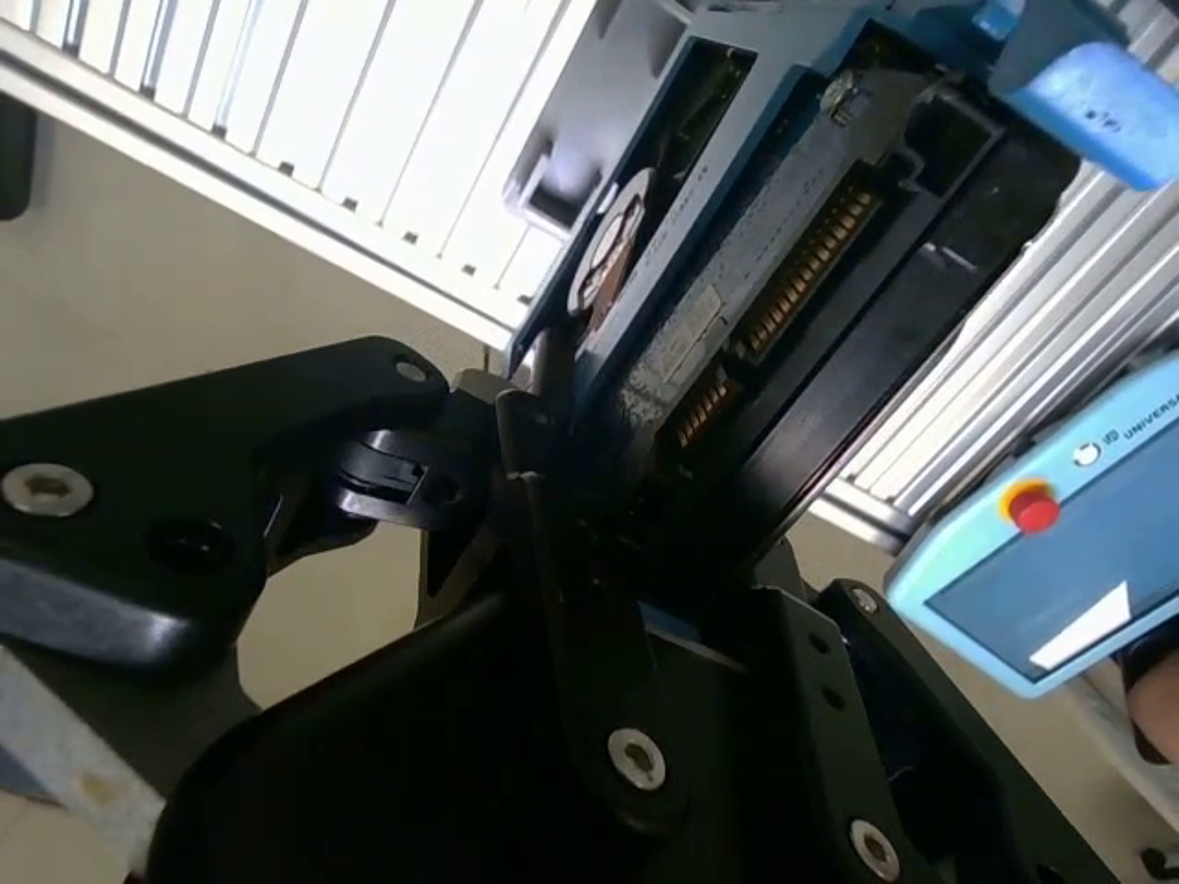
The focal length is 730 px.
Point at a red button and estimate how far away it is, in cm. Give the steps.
Location: (1034, 511)
Endpoints: (1018, 493), (1051, 526)
Apparent size = √((1051 − 1018)² + (526 − 493)²) = 47 px
Physical size ≈ 3.0 cm
Distance = focal length × physical size ÷ apparent size = 730 × 3.0 ÷ 47 = 46.6 cm
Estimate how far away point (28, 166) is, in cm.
122.4
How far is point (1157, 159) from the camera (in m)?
0.078
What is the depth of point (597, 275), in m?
0.164
